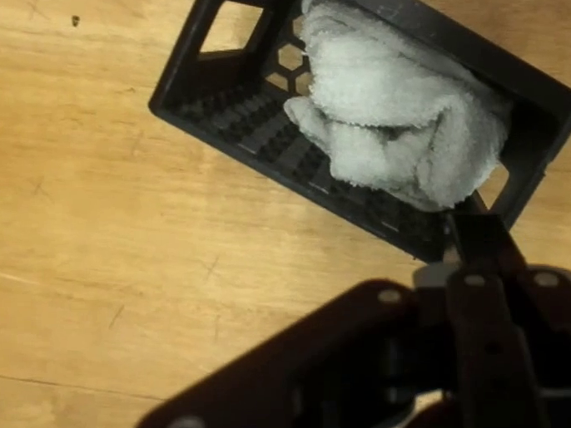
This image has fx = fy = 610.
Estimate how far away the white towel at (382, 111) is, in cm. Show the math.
Real size ≈ 8.3 cm
Endpoints: (312, 76), (494, 168)
Size in pixels = √((494 - 312)² + (168 - 76)²) = 204 px
Depth = focal length × real size / size in pixels = 610 × 8.3 / 204 = 24.8 cm
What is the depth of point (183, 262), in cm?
36.8
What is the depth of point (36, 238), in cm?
36.8
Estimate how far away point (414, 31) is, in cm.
20.8
